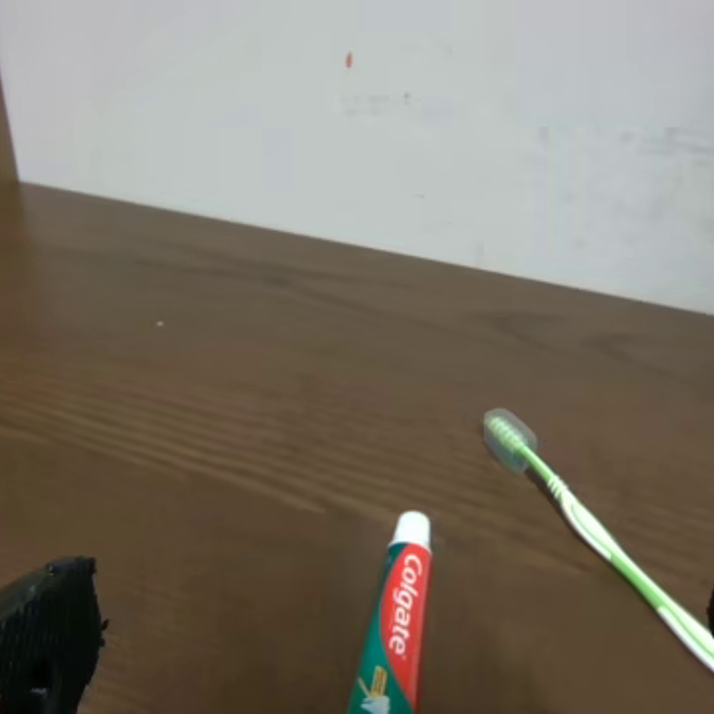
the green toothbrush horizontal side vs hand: right
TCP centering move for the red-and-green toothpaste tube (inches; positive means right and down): 0.1, 5.5
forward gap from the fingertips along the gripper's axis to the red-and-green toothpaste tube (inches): 3.7
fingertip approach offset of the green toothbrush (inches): 9.4
